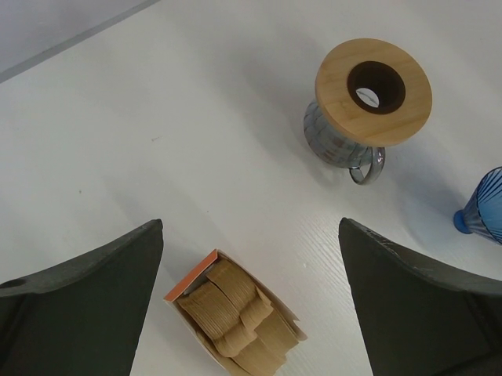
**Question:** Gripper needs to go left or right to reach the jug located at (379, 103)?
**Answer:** right

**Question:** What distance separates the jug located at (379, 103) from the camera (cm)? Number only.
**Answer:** 31.6

